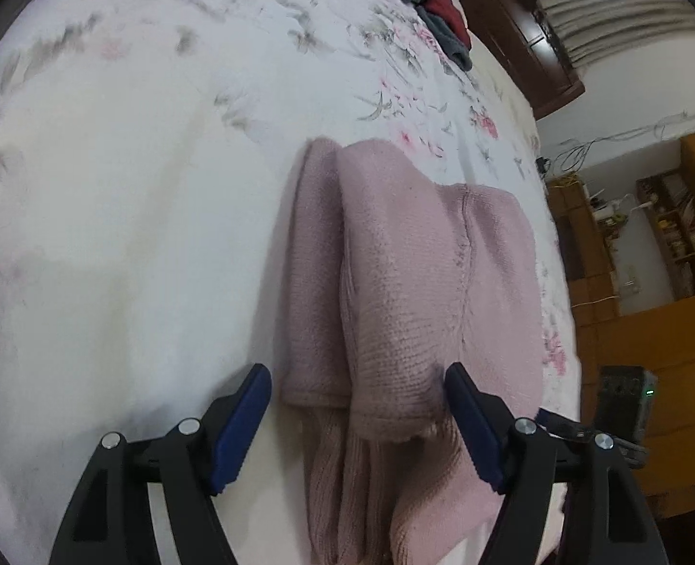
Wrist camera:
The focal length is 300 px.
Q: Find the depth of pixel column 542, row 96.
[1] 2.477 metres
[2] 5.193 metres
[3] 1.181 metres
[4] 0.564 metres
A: 3
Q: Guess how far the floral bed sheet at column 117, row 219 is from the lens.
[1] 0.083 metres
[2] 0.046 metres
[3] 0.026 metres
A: 1
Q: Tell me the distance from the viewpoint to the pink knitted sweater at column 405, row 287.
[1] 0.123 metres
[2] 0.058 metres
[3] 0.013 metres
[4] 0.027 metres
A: 1
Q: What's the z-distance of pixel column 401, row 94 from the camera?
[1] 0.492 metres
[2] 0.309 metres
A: 2
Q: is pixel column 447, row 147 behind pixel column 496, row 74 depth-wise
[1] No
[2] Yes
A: 1
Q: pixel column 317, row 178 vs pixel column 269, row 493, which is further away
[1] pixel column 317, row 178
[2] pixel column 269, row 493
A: 1
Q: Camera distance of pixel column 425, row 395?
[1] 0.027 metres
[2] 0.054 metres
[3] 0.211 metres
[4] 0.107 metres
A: 4
